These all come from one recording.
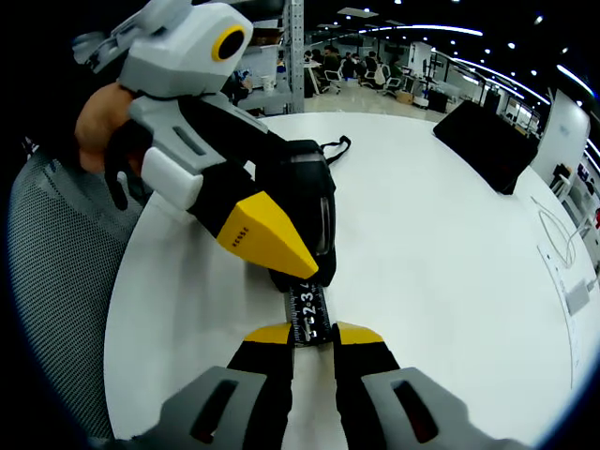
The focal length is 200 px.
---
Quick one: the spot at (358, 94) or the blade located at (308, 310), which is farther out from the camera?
the spot at (358, 94)
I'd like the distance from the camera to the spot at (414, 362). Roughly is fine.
around 10 centimeters
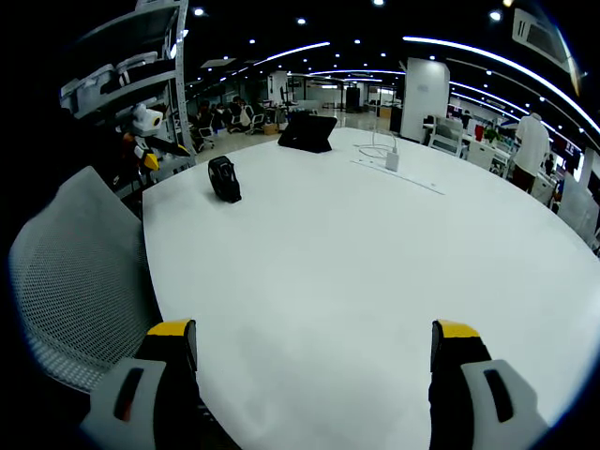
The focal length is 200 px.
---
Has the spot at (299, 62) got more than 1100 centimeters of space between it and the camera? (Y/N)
N
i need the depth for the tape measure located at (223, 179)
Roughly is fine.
around 37 centimeters
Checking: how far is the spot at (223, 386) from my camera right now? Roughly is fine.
around 13 centimeters
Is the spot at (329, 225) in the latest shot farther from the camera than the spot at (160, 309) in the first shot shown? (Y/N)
Y
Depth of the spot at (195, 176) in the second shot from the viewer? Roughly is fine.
around 54 centimeters
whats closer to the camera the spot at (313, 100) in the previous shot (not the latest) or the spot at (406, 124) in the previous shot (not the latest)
the spot at (406, 124) in the previous shot (not the latest)
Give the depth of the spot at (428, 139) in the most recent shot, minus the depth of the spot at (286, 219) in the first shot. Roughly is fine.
268 centimeters
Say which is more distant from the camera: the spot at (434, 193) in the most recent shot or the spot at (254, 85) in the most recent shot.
the spot at (254, 85) in the most recent shot
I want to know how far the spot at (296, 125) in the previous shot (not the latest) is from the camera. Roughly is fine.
around 35 centimeters
